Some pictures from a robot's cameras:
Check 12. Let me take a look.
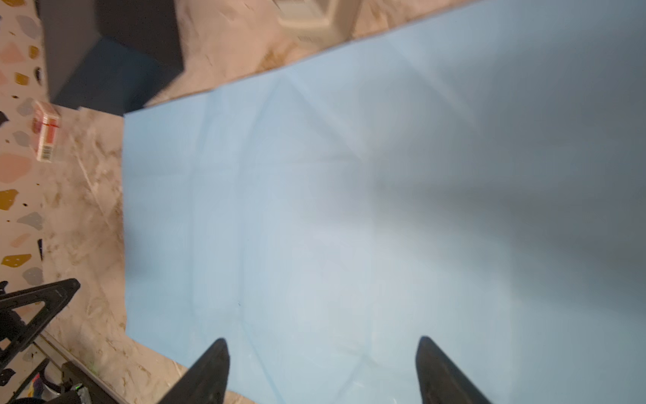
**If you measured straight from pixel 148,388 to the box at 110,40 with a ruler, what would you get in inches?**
~14.6 in

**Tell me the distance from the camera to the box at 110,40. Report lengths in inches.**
~8.7 in

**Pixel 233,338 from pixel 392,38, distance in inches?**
~10.6 in

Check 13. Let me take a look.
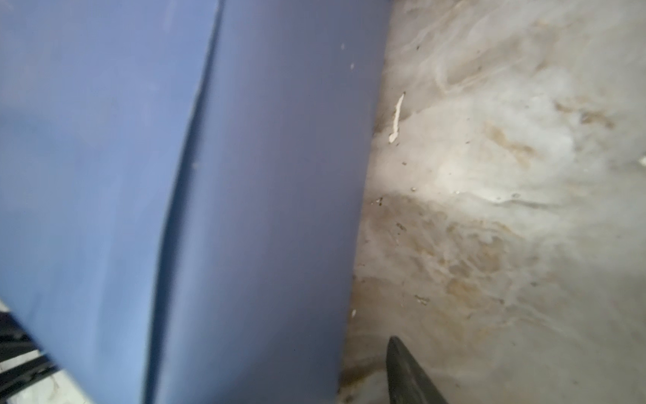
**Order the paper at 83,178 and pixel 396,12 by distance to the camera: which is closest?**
the paper at 83,178

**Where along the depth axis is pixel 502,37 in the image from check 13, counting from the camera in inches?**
~3.6 in

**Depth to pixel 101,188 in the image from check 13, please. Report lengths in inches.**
~2.0 in

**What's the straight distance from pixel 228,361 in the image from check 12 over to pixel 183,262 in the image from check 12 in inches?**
~8.7 in

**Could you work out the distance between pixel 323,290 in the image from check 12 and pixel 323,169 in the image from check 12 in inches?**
~3.4 in

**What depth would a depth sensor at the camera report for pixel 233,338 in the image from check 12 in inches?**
~9.5 in

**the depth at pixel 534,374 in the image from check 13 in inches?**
~3.1 in

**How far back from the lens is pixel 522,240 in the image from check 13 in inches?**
~3.3 in

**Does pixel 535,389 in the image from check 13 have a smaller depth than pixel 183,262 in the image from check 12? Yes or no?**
yes

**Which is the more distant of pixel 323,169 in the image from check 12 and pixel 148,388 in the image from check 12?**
pixel 148,388 in the image from check 12

